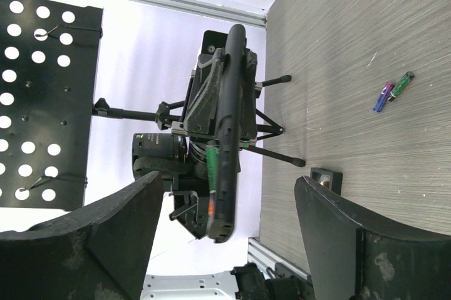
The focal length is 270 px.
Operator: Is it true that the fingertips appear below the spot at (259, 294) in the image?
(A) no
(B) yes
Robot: A
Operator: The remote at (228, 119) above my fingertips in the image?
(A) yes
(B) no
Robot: A
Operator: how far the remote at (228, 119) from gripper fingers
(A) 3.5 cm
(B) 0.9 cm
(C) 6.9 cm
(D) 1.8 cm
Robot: A
